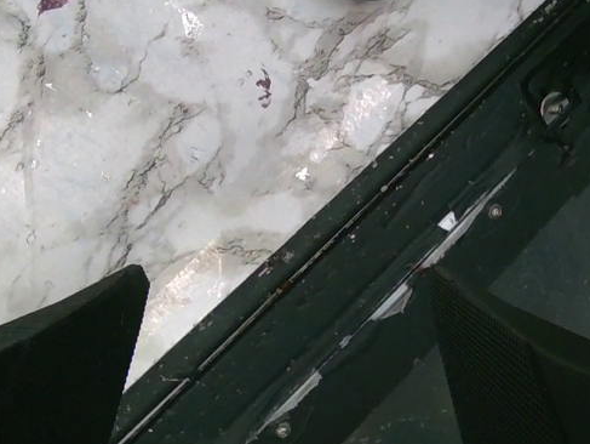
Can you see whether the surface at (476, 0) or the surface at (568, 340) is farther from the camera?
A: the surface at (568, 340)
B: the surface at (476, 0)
B
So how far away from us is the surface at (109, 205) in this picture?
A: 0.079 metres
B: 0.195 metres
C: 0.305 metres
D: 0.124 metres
C
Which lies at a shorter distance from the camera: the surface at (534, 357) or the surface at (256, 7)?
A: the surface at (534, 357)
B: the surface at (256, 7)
A
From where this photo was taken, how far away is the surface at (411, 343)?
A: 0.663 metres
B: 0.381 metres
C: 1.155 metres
B
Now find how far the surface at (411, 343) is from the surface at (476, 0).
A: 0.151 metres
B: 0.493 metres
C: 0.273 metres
C
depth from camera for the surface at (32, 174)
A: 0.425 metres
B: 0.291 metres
B
